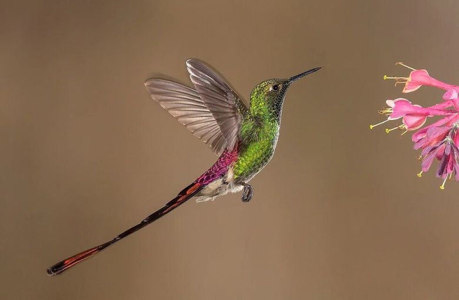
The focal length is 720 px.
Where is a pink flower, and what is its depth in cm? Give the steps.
Pixel: (408, 114)
Edges: (369, 125), (453, 112)
Apparent size = √((453 - 369)² + (125 - 112)²) = 85 px
True size ≈ 3.8 cm
Distance from the camera = focal length · true size / apparent size = 720 · 3.8 / 85 = 32.2 cm
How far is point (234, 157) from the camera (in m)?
0.40
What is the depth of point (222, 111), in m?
0.39
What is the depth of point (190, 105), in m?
0.42
